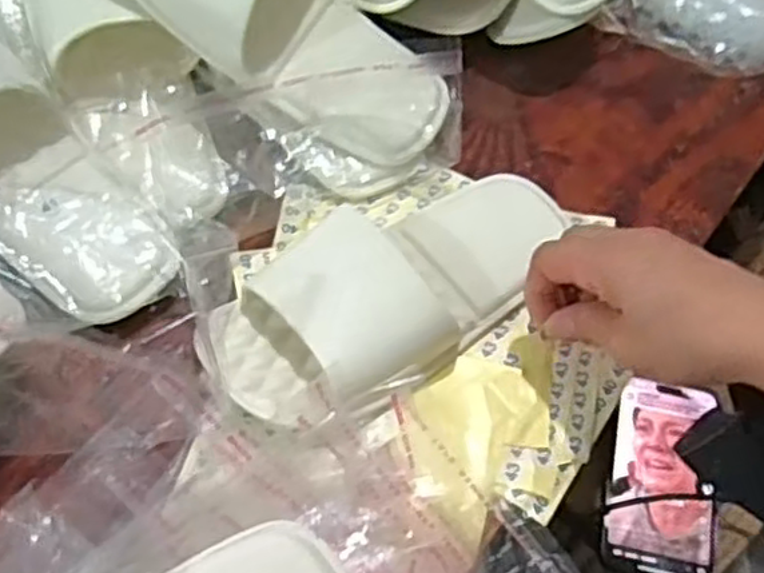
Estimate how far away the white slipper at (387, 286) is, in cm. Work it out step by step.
Edge pixels: (223, 391), (544, 190)
Physical span across the line of sight ≈ 20.9 cm
Span in pixels = √((544 - 223)² + (391 - 190)²) = 379 px
Focal length ≈ 850 px
Distance = focal length × physical span / span in pixels = 850 × 20.9 / 379 = 46.9 cm
